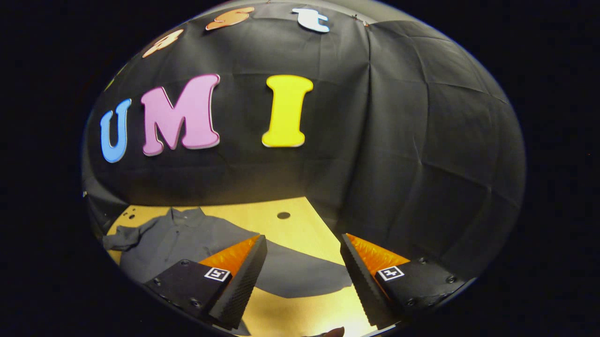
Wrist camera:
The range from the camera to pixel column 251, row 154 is 0.540 metres.
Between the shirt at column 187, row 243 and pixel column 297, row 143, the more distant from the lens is pixel column 297, row 143.
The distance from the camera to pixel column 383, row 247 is 0.503 metres.
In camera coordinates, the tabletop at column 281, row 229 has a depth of 0.470 metres.
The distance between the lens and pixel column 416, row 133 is 0.408 metres.
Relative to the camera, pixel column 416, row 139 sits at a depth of 0.410 metres.
